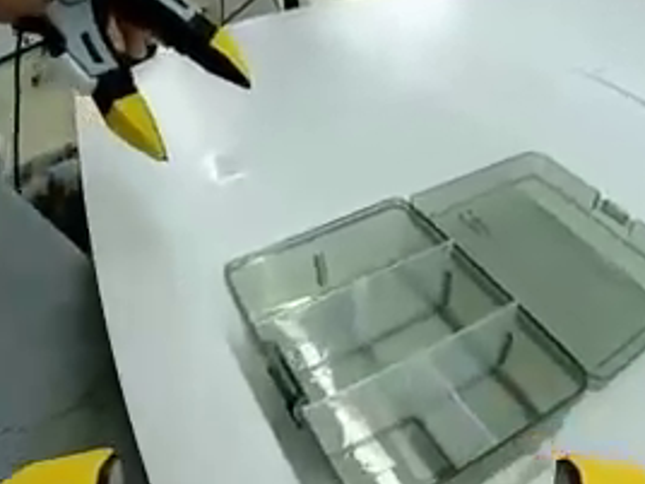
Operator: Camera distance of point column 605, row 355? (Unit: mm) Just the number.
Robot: 228
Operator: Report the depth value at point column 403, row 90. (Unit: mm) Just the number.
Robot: 533
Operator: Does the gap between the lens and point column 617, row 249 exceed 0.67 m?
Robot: No
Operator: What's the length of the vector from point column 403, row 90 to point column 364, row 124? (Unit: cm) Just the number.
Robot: 8.7
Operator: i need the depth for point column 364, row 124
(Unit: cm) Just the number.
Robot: 48.1
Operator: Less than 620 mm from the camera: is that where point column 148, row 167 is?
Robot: Yes
